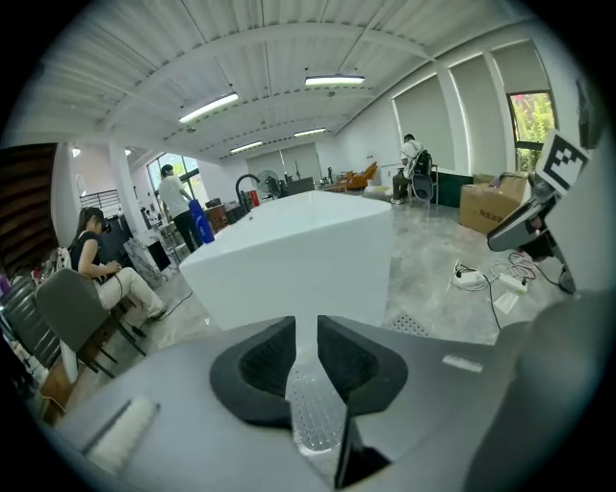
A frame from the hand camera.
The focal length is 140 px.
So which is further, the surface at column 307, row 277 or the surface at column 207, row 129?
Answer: the surface at column 207, row 129
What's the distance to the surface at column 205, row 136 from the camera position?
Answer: approximately 300.2cm
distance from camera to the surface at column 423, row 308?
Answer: approximately 60.9cm
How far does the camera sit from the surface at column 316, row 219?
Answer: approximately 44.8cm
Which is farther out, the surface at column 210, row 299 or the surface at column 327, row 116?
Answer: the surface at column 327, row 116
